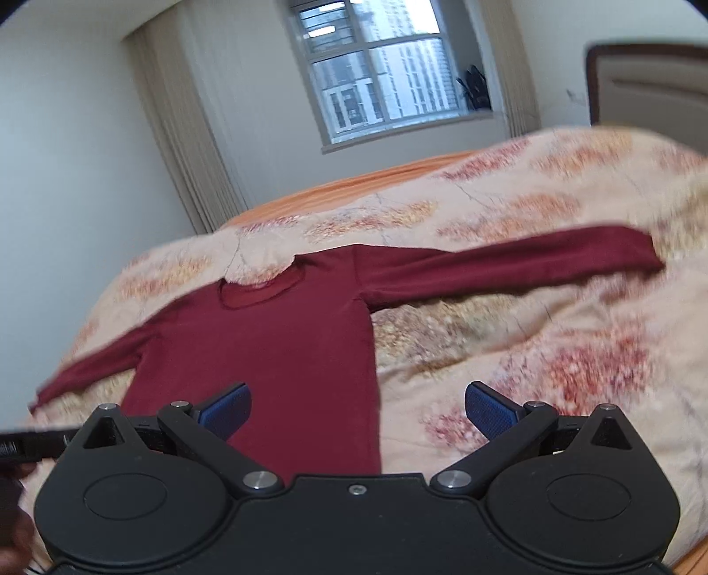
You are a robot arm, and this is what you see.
> Estimate the distance that separates the point at (583,243) and the point at (462,52).
Options: 23.1 ft | 5.2 ft | 10.9 ft
10.9 ft
> distance from the point at (380,31) to the point at (586,106)?
Options: 10.9 ft | 7.2 ft
7.2 ft
> Compute the depth difference, the point at (380,31) minus the point at (586,106).
Options: 1.8 ft | 1.0 ft | 3.3 ft | 6.0 ft
3.3 ft
> Say the depth of the point at (272,158).
Options: 8.4 ft | 5.3 ft | 13.2 ft
8.4 ft
> How much distance lies between the point at (228,119) and the point at (272,174), point to point?
Options: 2.1 ft | 1.5 ft | 3.0 ft | 1.1 ft
2.1 ft
> Assess if the point at (583,243) is at a larger distance from the camera than the point at (272,174).
Options: Yes | No
No
> Give me the range from the camera to the point at (228,119).
Options: 7.6 ft | 3.9 ft
7.6 ft
> Depth of the point at (462,52) from the viewer?
Options: 8.2 ft | 17.2 ft
8.2 ft
